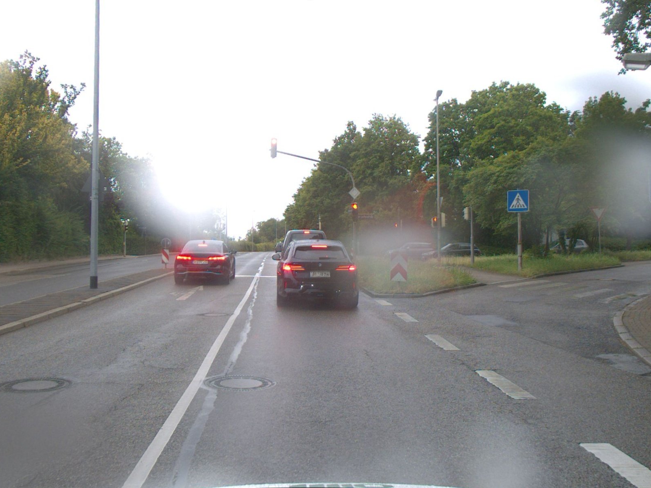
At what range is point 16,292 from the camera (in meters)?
18.9

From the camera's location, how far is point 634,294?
18517 mm

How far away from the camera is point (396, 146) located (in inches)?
2798

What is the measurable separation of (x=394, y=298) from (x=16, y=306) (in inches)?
369

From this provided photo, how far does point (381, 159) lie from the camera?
7230 centimetres

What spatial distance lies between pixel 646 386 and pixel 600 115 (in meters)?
59.6

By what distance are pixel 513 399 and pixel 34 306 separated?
10658 millimetres

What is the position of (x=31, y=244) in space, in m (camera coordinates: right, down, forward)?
(-17.20, 0.03, 38.00)

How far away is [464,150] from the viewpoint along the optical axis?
57.6 m

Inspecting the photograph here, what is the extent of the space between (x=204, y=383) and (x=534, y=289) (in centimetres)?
1498

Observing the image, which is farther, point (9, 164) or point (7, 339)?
point (9, 164)

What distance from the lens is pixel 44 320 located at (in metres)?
11.9

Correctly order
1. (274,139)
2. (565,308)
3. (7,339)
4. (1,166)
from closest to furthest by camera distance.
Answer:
1. (7,339)
2. (565,308)
3. (274,139)
4. (1,166)

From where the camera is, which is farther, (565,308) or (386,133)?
(386,133)

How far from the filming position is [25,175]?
36.3 meters

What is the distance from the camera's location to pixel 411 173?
212ft

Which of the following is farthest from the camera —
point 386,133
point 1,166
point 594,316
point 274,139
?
point 386,133

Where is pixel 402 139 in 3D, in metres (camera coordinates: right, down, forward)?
(8.21, -10.59, 70.10)

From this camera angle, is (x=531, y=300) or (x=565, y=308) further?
(x=531, y=300)

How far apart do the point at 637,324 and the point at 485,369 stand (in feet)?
17.4

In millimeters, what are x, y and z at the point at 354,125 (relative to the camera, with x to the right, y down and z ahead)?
(3484, -13554, 79038)

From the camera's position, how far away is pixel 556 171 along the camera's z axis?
1142 inches

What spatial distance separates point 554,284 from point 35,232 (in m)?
30.0
